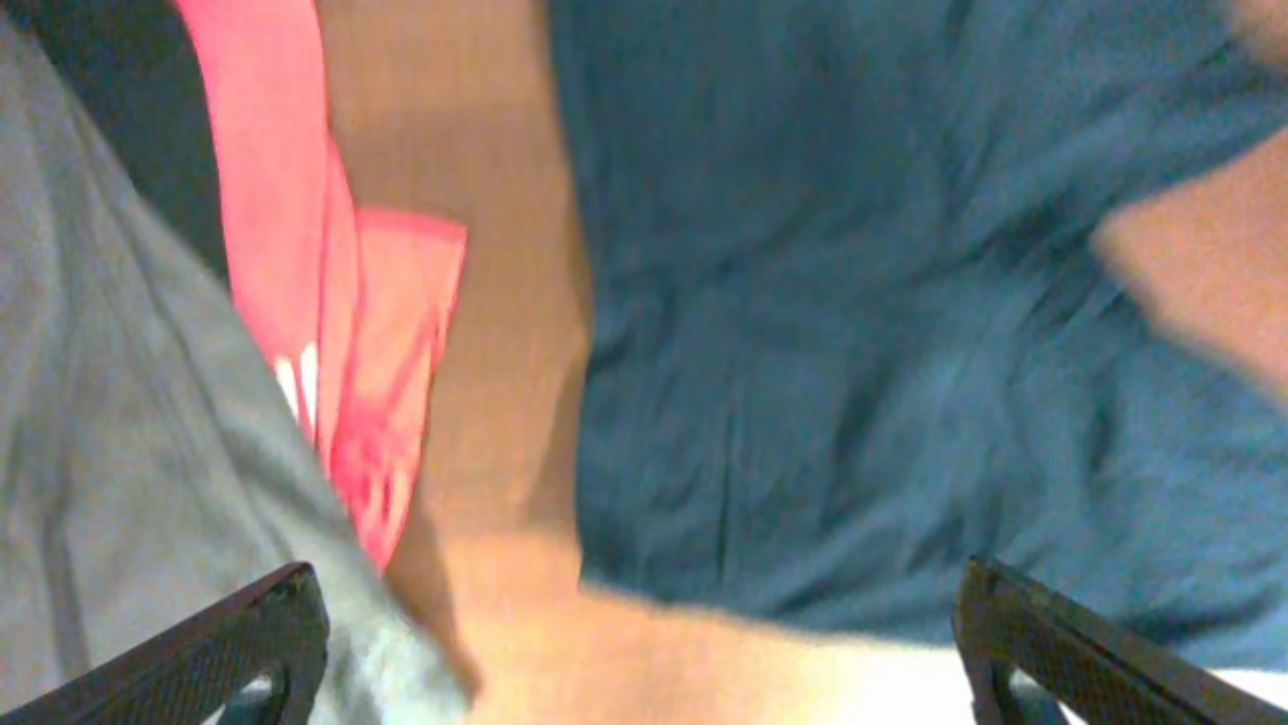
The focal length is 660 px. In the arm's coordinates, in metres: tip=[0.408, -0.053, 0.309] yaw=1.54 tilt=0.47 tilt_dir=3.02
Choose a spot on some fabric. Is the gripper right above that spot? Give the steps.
Fabric: at (892, 395)
Going straight down, the gripper lands at: (619, 420)
Gap right in the image ≈ 0.180 m
Gap up in the image ≈ 0.019 m
Image right, in the arm's axes = (cos(yaw), sin(yaw)) = (cos(1.54), sin(1.54)) = (0.031, 1.000)
Image up, in the arm's axes = (-sin(yaw), cos(yaw)) = (-1.000, 0.031)
Move = gap right * image right + gap up * image up = 0.180 * (0.031, 1.000) + 0.019 * (-1.000, 0.031) = (-0.013, 0.181) m
Goal = tip + move = (0.408, -0.053) + (-0.013, 0.181) = (0.395, 0.128) m
Length of the move = sqrt((-0.013)^2 + 0.181^2) = 0.181 m
Lined up (within 0.02 m)? 0.181 >= 0.02, so no
